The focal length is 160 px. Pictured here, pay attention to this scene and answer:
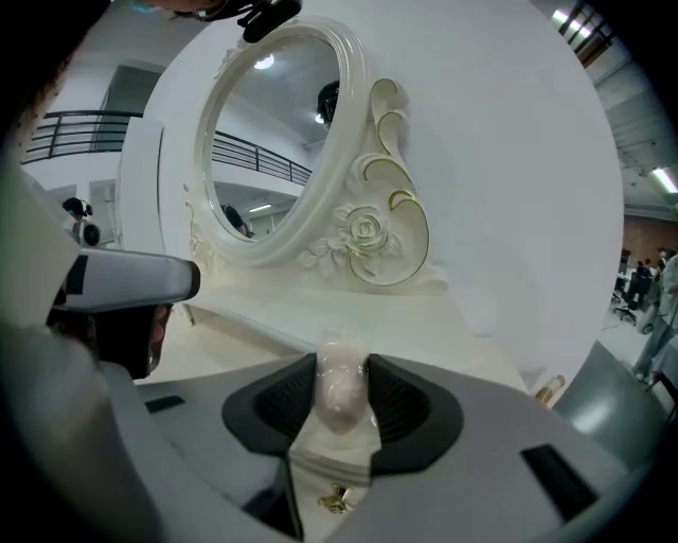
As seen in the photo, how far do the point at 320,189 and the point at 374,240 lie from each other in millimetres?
107

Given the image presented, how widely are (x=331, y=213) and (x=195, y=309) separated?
41.6cm

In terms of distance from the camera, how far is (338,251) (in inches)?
9.56

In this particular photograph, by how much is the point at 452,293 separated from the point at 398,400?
19.6 cm

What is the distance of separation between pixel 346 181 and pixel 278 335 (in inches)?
8.39

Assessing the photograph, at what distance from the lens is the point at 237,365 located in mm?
218

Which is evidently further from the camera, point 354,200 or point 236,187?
point 236,187

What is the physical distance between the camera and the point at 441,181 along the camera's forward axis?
0.17 meters

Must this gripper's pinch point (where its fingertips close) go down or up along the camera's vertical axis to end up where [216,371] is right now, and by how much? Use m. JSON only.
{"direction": "down", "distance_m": 0.106}

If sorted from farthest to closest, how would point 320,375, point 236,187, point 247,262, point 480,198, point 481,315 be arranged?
point 236,187
point 247,262
point 481,315
point 480,198
point 320,375

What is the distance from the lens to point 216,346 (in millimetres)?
261

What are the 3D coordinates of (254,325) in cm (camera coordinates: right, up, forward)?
(-11.0, -6.3, 18.3)

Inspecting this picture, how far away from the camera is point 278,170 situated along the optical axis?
12.031ft

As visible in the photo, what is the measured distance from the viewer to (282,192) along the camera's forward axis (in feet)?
12.90

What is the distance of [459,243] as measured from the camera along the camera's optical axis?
0.19 meters

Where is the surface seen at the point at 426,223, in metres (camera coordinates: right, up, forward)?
(0.106, 0.065, 0.182)

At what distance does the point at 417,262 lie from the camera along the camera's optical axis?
0.20 metres

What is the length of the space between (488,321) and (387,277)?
19.1 cm

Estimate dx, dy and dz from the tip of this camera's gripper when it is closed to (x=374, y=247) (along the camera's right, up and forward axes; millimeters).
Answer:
(49, 89, 98)

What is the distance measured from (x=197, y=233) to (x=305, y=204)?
1.314ft

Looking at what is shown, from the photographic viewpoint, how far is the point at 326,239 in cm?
24.5

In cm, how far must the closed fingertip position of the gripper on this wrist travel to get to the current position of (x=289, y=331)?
7.5

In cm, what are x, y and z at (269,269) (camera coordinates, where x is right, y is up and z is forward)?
(-14.5, 1.0, 30.5)

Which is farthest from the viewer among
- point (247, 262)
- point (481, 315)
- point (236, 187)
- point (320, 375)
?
point (236, 187)

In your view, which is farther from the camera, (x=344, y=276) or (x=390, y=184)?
(x=344, y=276)

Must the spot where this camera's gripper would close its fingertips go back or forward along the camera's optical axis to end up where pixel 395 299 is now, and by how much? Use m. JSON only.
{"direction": "forward", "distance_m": 0.120}

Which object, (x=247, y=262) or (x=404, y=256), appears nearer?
(x=404, y=256)
